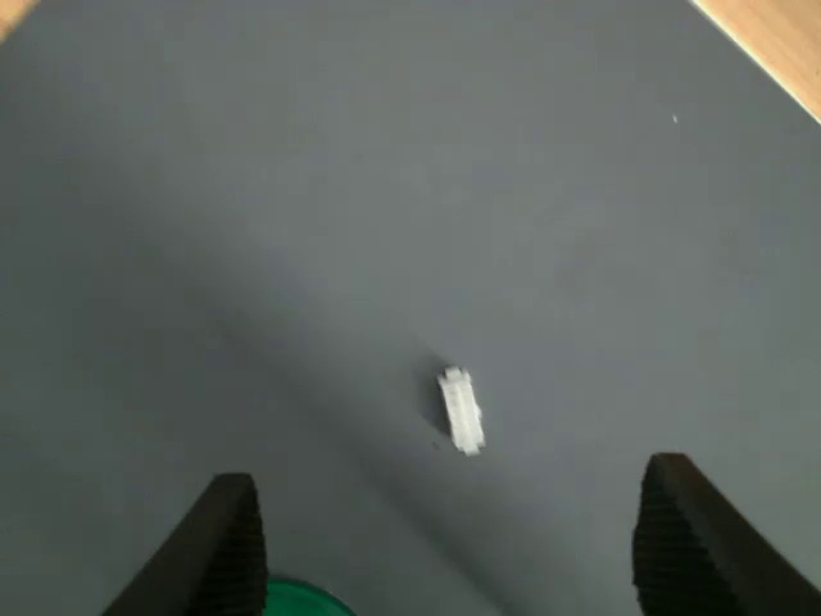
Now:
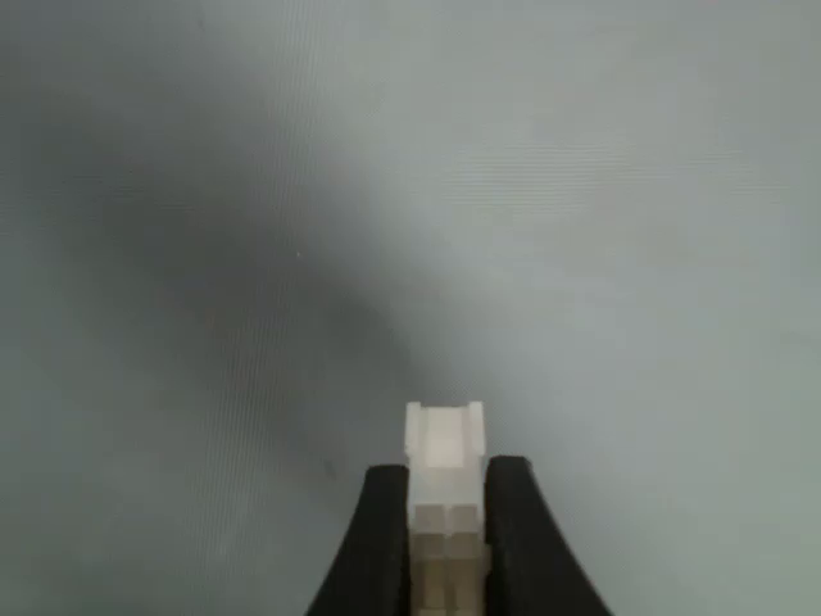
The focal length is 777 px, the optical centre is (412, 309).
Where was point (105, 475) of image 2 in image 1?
[293, 468]
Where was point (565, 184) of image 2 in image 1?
[560, 252]
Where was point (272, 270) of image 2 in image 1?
[386, 324]
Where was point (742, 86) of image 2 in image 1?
[661, 182]
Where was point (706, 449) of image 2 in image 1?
[690, 423]
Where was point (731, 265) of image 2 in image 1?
[680, 292]
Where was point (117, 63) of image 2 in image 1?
[293, 214]
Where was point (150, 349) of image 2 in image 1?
[317, 382]
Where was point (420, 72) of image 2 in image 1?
[463, 197]
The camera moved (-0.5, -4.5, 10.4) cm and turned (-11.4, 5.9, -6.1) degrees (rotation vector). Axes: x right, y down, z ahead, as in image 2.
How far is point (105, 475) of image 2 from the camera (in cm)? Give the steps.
Match in image 1: (293, 468)
Lens distortion: small
Corrected for the turn = (293, 468) rotated by (11.4, -5.9, 6.1) degrees = (204, 295)
Shift in y = 295 - 475 = -180 px
Pixels from centre = 295 - 309 = -14 px
Depth = (focal length · move down - pixels from centre · move ahead) / shift = (777 · (-4.5) - (-14) · 10.4) / (-180) = (-3496.5 - (-145.6)) / (-180) = -3350.9 / (-180) = 18.6 cm
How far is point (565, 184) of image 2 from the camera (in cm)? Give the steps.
Match in image 1: (560, 252)
Lens distortion: small
Corrected for the turn = (560, 252) rotated by (11.4, -5.9, 6.1) degrees = (495, 107)
Shift in y = 107 - 184 = -77 px
Pixels from centre = 107 - 309 = -202 px
Depth = (focal length · move down - pixels from centre · move ahead) / shift = (777 · (-4.5) - (-202) · 10.4) / (-77) = (-3496.5 - (-2100.8)) / (-77) = -1395.7 / (-77) = 18.1 cm
